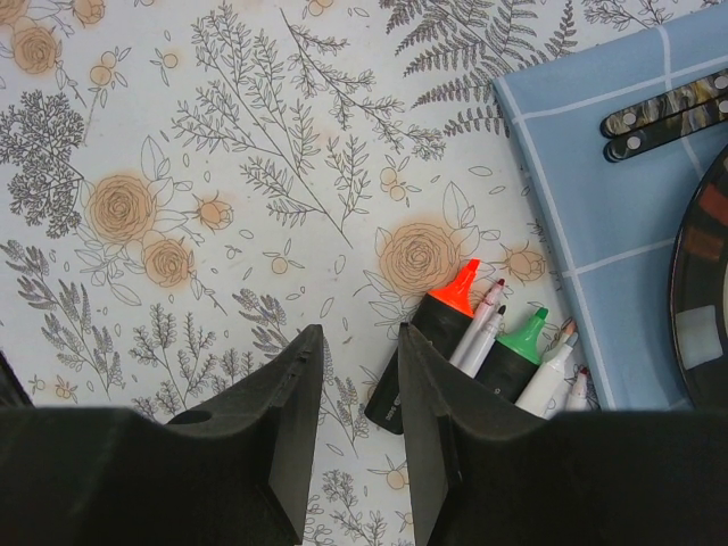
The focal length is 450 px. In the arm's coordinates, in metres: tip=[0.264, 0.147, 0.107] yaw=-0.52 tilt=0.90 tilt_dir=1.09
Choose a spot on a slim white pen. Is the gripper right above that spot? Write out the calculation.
Slim white pen: at (494, 292)
Where the gripper would land: (372, 318)
Error right in the picture ≈ 0.064 m
Error up in the picture ≈ 0.013 m
Picture right, in the arm's axes = (cos(yaw), sin(yaw)) = (cos(-0.52), sin(-0.52)) = (0.868, -0.497)
Picture up, in the arm's axes = (-sin(yaw), cos(yaw)) = (0.497, 0.868)
Move = error right × picture right + error up × picture up = 0.064 × (0.868, -0.497) + 0.013 × (0.497, 0.868) = (0.062, -0.021) m
Goal = tip + move = (0.264, 0.147) + (0.062, -0.021) = (0.326, 0.126) m
Distance to move = √(0.062² + (-0.021)²) = 0.065 m
Lined up (within 0.02 m)? 0.065 ≥ 0.02, so no
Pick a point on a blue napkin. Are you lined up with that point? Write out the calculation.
Blue napkin: at (612, 215)
Where the gripper would land: (372, 318)
Error right in the picture ≈ 0.124 m
Error up in the picture ≈ 0.054 m
Picture right, in the arm's axes = (cos(yaw), sin(yaw)) = (cos(-0.52), sin(-0.52)) = (0.868, -0.497)
Picture up, in the arm's axes = (-sin(yaw), cos(yaw)) = (0.497, 0.868)
Move = error right × picture right + error up × picture up = 0.124 × (0.868, -0.497) + 0.054 × (0.497, 0.868) = (0.134, -0.015) m
Goal = tip + move = (0.264, 0.147) + (0.134, -0.015) = (0.398, 0.132) m
Distance to move = √(0.134² + (-0.015)²) = 0.135 m
Lined up (within 0.02 m)? 0.135 ≥ 0.02, so no
